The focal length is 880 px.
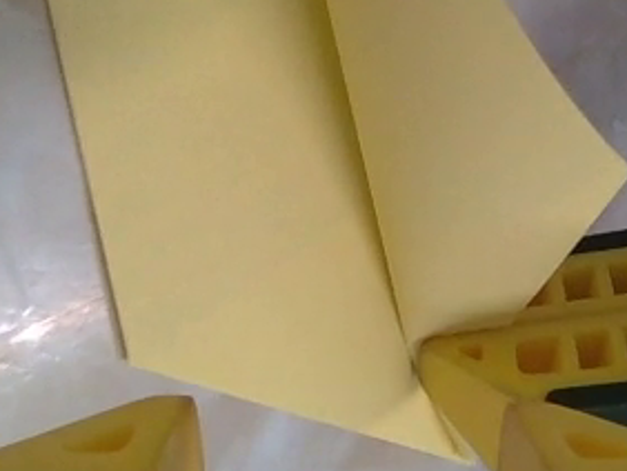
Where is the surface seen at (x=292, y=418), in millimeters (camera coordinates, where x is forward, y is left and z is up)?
(186, 4, -37)

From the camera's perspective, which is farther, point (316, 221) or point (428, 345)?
point (428, 345)

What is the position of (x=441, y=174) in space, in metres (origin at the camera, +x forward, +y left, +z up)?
(0.165, -0.024, 0.012)

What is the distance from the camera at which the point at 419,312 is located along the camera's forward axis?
0.199m

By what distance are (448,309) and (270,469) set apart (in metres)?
0.051

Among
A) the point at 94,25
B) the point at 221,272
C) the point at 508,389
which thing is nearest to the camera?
the point at 94,25

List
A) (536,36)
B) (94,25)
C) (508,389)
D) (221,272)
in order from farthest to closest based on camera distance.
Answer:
(536,36), (508,389), (221,272), (94,25)

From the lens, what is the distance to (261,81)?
0.505 feet

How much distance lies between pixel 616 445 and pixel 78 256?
8.5 centimetres

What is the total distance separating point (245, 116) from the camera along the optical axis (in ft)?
0.503

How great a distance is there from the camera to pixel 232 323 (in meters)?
0.165

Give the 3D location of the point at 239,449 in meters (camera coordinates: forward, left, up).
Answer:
(0.176, 0.014, -0.041)

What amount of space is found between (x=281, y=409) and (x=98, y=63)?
0.085 m

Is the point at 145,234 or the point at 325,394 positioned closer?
the point at 145,234

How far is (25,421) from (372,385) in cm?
8.9

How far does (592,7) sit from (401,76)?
11.9 cm

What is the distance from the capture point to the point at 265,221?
0.540 feet

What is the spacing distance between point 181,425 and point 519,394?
0.371ft

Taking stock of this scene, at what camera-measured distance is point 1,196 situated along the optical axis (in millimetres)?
123

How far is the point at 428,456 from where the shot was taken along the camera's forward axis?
9.25 inches

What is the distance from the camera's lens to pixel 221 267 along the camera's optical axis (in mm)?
159

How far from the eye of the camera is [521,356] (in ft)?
0.645

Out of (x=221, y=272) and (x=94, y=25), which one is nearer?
(x=94, y=25)
